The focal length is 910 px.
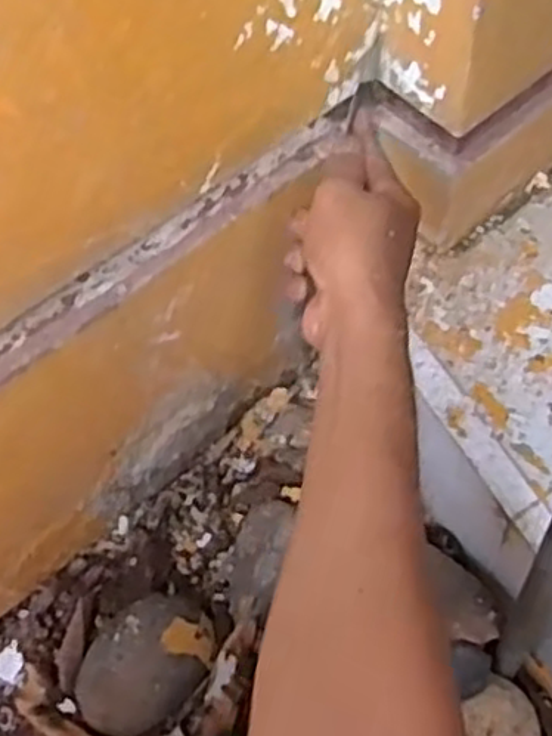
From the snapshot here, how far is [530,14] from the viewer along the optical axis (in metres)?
0.55

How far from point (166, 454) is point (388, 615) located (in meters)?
0.39

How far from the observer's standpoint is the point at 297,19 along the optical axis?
1.739 ft

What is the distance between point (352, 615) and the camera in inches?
15.36

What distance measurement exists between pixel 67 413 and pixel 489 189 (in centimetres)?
34.9

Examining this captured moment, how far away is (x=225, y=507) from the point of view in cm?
79.1

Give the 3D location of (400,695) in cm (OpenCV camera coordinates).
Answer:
(5.1, 13.1, 36.9)

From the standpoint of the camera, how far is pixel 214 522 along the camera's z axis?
788mm

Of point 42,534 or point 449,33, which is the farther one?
point 42,534

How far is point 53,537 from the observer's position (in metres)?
0.73

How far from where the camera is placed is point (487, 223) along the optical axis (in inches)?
27.93

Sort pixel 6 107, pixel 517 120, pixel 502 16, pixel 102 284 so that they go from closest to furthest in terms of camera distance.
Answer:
pixel 6 107, pixel 502 16, pixel 102 284, pixel 517 120

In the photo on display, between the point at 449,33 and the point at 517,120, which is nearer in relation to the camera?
the point at 449,33

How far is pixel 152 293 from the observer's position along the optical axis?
611mm

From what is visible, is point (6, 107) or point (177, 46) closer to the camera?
point (6, 107)

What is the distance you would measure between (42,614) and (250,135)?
417mm

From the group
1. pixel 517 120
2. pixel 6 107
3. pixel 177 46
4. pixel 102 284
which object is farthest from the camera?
pixel 517 120

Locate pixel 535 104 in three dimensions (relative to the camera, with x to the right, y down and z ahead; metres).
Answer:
(0.192, -0.195, 0.652)

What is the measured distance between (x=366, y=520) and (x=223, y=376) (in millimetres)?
354

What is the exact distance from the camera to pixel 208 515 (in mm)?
791

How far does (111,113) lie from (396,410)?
0.21 meters

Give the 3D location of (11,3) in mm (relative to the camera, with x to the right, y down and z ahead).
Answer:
(-115, -158, 401)

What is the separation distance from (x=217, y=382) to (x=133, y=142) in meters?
0.27
